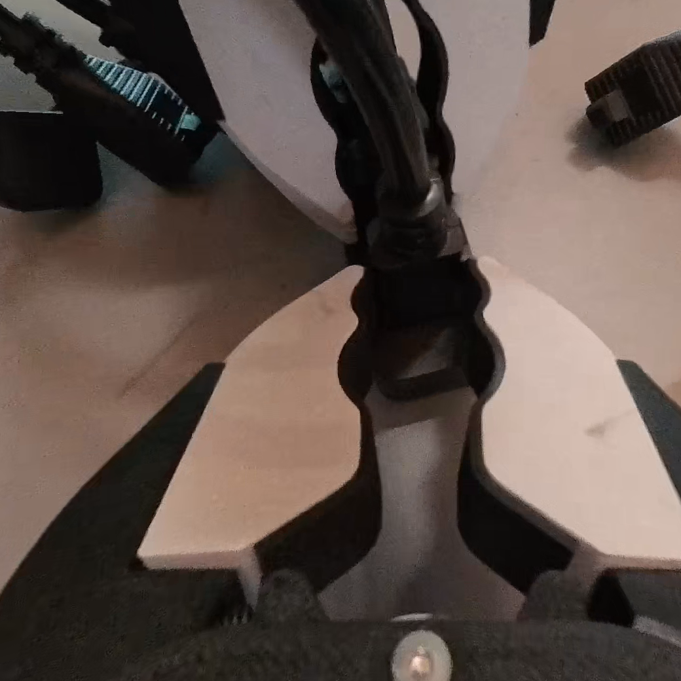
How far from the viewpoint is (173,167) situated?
199 mm

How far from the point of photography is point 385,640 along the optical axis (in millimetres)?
54

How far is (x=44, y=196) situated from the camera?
0.649 ft

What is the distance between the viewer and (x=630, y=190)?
17.9 cm

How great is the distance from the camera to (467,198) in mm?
192

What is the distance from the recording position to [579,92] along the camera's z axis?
20.0 centimetres

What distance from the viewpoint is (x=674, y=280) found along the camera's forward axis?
6.47 inches
